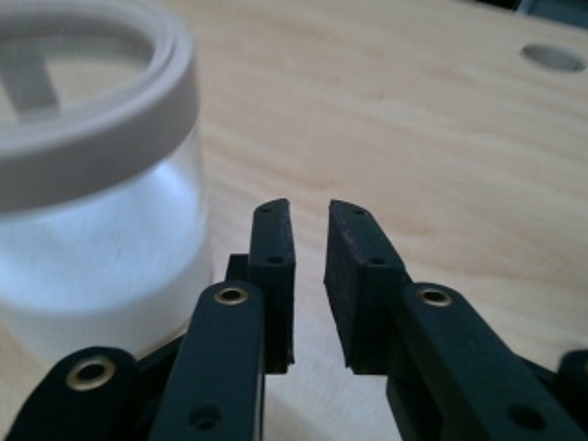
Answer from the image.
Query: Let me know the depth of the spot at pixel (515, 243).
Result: Approx. 7.5 inches
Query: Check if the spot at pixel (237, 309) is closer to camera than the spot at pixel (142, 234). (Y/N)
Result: Y
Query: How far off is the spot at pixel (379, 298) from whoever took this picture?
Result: Approx. 3.0 inches
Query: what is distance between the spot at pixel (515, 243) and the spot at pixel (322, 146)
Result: Approx. 4.3 inches
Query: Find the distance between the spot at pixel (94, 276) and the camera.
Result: Approx. 4.0 inches
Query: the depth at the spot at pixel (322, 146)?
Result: Approx. 8.9 inches
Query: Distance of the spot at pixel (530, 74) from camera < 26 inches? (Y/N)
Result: Y
